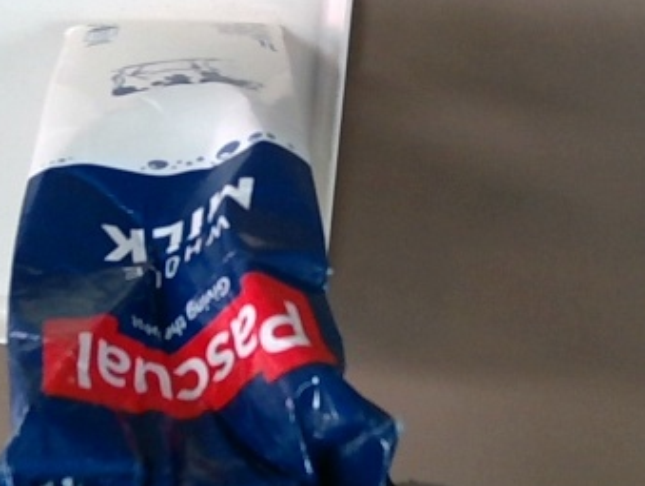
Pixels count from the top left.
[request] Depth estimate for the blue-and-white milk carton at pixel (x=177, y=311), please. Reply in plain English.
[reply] I'd estimate 130 millimeters.
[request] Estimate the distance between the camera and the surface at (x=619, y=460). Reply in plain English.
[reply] The depth is 353 millimeters.
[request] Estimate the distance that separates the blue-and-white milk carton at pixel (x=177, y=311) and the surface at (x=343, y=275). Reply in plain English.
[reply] It comes to 185 millimeters.
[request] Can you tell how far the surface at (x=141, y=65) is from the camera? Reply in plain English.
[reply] Around 197 millimeters.
